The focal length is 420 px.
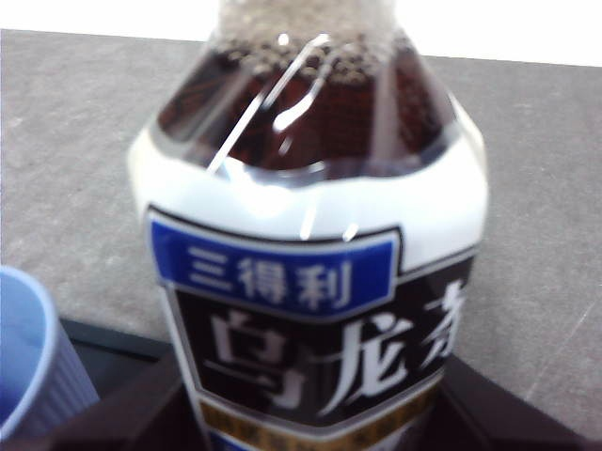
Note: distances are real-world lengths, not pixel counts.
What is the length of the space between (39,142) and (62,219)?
125 millimetres

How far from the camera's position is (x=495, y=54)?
0.486 meters

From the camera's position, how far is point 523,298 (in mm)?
248

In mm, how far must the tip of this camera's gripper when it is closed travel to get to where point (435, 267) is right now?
155

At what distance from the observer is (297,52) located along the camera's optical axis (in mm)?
65

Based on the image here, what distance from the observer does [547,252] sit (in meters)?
0.273

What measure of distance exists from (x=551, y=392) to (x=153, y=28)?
58.1 centimetres

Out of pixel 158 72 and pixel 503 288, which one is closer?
pixel 503 288

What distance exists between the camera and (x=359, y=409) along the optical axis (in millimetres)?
72

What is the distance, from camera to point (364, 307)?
0.214 ft

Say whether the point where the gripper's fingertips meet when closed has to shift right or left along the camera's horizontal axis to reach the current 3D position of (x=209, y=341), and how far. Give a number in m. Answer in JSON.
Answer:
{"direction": "left", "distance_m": 0.017}

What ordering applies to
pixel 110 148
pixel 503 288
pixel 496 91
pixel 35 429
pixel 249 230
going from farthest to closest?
pixel 496 91
pixel 110 148
pixel 503 288
pixel 35 429
pixel 249 230

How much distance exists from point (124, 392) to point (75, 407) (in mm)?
61

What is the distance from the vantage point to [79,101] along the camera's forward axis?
44.7cm

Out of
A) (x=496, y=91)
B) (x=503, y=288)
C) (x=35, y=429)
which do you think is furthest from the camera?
(x=496, y=91)

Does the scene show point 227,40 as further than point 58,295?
No

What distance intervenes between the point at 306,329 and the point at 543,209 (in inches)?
11.49

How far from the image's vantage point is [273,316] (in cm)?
6.4

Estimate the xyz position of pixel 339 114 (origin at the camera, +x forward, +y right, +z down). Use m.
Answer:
(0.066, 0.005, -0.017)

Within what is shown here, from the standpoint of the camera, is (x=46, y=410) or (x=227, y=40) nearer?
(x=227, y=40)

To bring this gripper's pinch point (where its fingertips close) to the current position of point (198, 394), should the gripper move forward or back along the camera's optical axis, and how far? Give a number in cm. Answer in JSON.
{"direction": "back", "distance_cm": 4.6}

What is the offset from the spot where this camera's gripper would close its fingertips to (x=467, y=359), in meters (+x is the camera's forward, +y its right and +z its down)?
(0.099, 0.082, 0.041)

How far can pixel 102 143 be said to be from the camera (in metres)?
0.386

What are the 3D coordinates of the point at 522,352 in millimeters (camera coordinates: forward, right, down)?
(224, 112, 68)

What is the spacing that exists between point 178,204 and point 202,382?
0.109 ft

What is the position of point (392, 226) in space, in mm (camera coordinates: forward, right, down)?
(64, 13, 0)

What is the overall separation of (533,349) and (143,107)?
40.0 cm
